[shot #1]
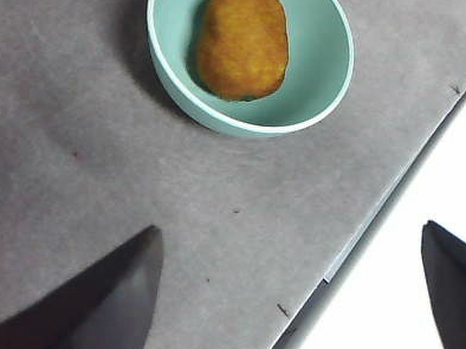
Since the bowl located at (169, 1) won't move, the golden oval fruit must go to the left in the image to meet it.
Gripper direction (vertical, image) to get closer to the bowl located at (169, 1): up.
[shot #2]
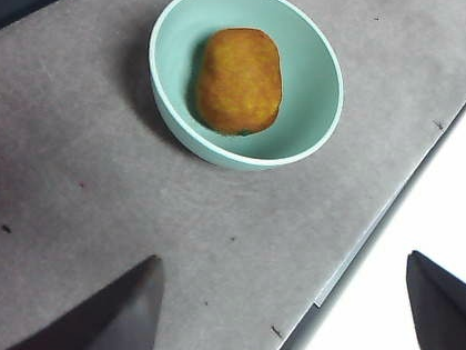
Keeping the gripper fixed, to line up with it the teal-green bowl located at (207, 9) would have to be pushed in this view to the right.
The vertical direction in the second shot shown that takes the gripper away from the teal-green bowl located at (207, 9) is down.
